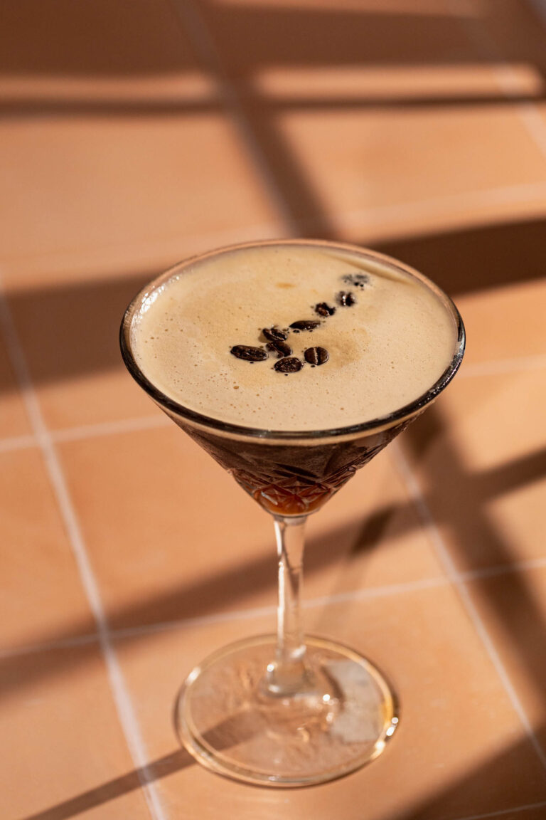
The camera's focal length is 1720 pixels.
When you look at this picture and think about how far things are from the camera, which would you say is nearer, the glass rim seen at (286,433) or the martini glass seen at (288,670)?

The glass rim

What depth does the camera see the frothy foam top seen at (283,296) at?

53.2 cm

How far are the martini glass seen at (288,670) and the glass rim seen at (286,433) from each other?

15.7 cm

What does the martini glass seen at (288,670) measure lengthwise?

18.8 cm

